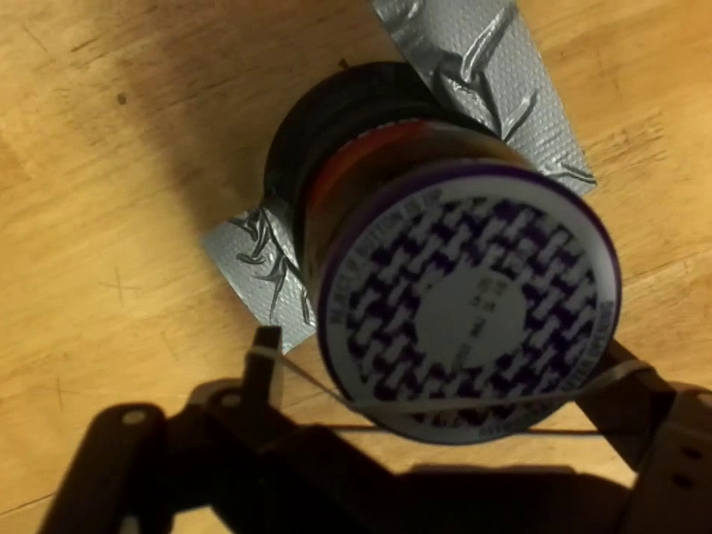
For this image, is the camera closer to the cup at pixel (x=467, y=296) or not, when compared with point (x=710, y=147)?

Yes

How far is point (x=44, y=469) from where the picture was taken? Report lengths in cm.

Around 27.1 cm

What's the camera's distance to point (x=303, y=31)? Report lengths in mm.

Around 214 mm

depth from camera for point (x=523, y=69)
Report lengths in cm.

Around 22.3 cm

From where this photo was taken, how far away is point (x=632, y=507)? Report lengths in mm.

Around 78 mm

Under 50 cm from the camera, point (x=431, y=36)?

Yes

